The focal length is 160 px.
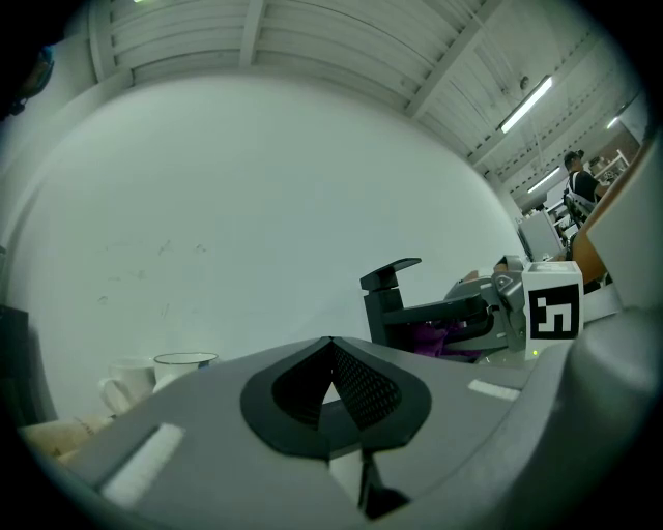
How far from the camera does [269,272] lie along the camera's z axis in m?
0.232

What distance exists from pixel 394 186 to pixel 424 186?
20.4cm

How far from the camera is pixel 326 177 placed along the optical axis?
352 mm

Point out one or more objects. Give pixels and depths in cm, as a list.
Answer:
- faucet (385, 301): 20.2 cm
- cloth (440, 339): 17.9 cm

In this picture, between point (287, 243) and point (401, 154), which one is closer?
point (287, 243)

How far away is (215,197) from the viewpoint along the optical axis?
239mm

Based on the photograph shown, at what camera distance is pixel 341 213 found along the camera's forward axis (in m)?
0.324

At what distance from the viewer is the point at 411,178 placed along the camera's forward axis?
0.516 m

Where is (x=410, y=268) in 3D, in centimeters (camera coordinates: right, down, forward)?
(18.2, 1.3, 34.1)

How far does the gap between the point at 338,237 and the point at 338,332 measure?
173 millimetres

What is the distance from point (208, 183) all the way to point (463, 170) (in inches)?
71.10

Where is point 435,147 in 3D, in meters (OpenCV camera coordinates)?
(0.821, -0.922, 0.936)

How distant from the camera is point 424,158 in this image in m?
0.682

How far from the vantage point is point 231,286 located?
0.670 ft

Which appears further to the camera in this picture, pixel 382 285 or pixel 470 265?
pixel 470 265

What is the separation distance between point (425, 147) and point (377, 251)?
1022mm

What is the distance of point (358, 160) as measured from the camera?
0.431 metres

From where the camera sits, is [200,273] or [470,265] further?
[470,265]
